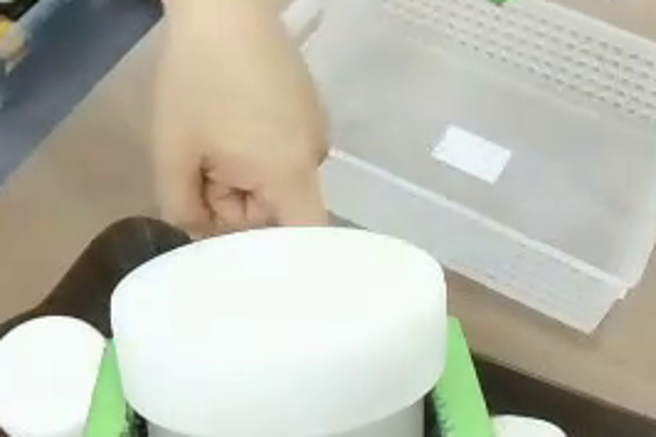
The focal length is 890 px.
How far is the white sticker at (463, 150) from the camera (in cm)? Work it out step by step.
Physical span: about 5.0 cm
Endpoints: (441, 139), (503, 170)
Span in the image = sqrt((503 - 441)^2 + (170 - 139)^2) = 69 px
Distance from the camera = focal length * physical span / span in the image = 890 * 5.0 / 69 = 64.5 cm
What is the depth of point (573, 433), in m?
0.472
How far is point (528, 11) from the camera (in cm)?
63.7
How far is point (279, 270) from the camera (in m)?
0.128
